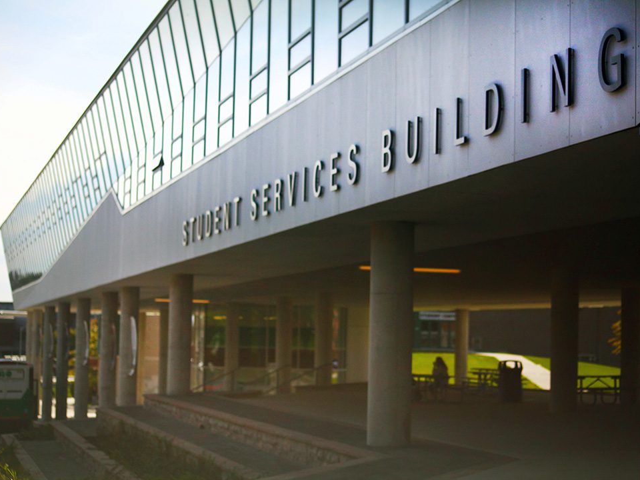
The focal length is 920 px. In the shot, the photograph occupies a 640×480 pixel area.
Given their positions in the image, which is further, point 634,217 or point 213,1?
point 213,1

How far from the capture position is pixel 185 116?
948 inches

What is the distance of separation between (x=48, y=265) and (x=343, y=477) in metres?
42.9

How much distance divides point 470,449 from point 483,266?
9468mm

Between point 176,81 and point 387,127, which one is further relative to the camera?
point 176,81

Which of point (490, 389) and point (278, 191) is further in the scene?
point (490, 389)

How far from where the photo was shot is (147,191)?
27.6m

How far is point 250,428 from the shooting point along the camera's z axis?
17.8 m

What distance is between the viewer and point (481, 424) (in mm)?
18784

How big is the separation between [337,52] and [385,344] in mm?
4608

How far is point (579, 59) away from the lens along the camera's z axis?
332 inches

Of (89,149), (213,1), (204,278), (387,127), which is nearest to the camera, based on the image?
(387,127)

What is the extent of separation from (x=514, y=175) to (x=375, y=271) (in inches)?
192

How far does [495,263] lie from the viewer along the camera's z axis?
73.0ft

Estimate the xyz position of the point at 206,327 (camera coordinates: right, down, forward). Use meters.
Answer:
(-6.53, 5.04, 52.71)

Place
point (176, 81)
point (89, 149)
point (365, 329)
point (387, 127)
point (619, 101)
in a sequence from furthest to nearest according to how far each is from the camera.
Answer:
1. point (365, 329)
2. point (89, 149)
3. point (176, 81)
4. point (387, 127)
5. point (619, 101)

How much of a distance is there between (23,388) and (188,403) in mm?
15496

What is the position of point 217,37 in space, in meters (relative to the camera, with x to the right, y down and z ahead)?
(-2.33, -4.57, 20.73)

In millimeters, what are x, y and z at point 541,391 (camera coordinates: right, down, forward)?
(8021, 5489, 33225)

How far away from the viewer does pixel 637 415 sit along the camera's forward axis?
22037 millimetres

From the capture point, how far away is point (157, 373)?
69.2 m

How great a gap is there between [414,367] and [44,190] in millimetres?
32500

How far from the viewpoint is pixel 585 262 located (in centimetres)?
2146
